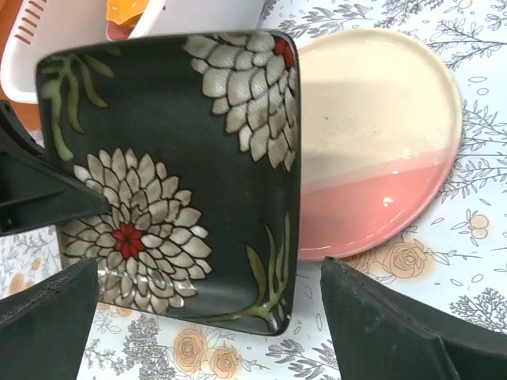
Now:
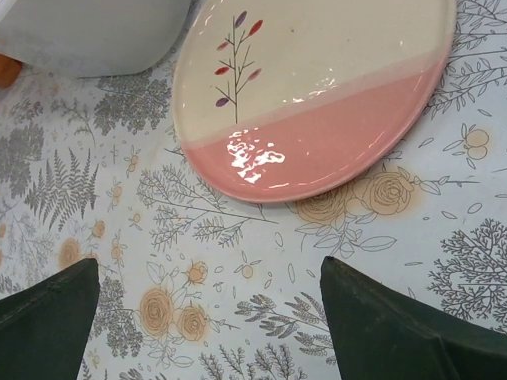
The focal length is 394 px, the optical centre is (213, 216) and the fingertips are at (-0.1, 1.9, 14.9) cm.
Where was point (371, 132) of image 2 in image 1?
[393, 209]
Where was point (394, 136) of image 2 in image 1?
[412, 214]
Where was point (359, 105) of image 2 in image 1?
[382, 185]
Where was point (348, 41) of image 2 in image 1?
[374, 132]
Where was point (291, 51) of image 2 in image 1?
[326, 135]
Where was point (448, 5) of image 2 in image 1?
[456, 115]
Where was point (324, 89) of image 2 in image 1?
[353, 169]
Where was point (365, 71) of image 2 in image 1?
[388, 158]
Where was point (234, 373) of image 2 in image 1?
out of view
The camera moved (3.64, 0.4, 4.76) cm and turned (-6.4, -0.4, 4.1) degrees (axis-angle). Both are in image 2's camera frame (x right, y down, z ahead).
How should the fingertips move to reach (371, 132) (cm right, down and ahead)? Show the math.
In image 1: (393, 209)
Lens distortion: small
Without the rotation = (393, 209) rotated by (6.4, 0.4, -4.1) degrees = (396, 151)
Shift in x = 396 - 371 = 25 px
Pixels from centre = 396 - 213 = 183 px
Depth = (focal length · move right - pixels from centre · move ahead) / shift = (394 · 3.64 - 183 · 4.76) / 25 = (1434.16 - 871.08) / 25 = 563.08 / 25 = 22.5 cm
Right of the camera = (x - centre x) · depth / focal length = (371 - 213) · 22.5 / 394 = 9.0 cm
Down from the camera = (y - centre y) · depth / focal length = (132 - 216) · 22.5 / 394 = -4.8 cm
From the fingertips = (right, down, depth) - fingertips = (9.0, -4.8, 22.5) - (-0.1, 1.9, 14.9) = (9.1, -6.7, 7.6) cm
Between the fingers? no
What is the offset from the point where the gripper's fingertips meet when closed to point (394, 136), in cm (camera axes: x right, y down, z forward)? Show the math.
In image 1: (412, 214)
Lens distortion: small
Without the rotation = (412, 214) rotated by (6.4, 0.4, -4.1) degrees = (415, 155)
Shift in x = 415 - 394 = 21 px
Pixels from centre = 415 - 213 = 202 px
Depth = (focal length · move right - pixels from centre · move ahead) / shift = (394 · 3.64 - 202 · 4.76) / 21 = (1434.16 - 961.52) / 21 = 472.64 / 21 = 22.5 cm
Right of the camera = (x - centre x) · depth / focal length = (394 - 213) · 22.5 / 394 = 10.3 cm
Down from the camera = (y - centre y) · depth / focal length = (136 - 216) · 22.5 / 394 = -4.6 cm
From the fingertips = (right, down, depth) - fingertips = (10.3, -4.6, 22.5) - (-0.1, 1.9, 14.9) = (10.4, -6.5, 7.6) cm
Between the fingers? no
